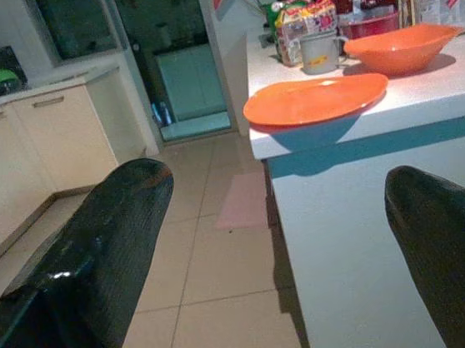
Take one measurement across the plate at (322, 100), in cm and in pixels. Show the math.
Physical span: about 21.5 cm
Endpoints: (244, 108), (382, 94)
Span in pixels = sqrt((382 - 244)^2 + (108 - 94)^2) = 139 px
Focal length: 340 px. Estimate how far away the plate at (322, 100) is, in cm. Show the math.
Depth = focal length * physical span / span in pixels = 340 * 21.5 / 139 = 52.6 cm
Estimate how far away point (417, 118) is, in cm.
46.5
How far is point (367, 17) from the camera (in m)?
0.816
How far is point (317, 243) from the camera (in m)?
0.580
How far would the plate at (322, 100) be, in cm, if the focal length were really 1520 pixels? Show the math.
Depth = focal length * physical span / span in pixels = 1520 * 21.5 / 139 = 235.1 cm
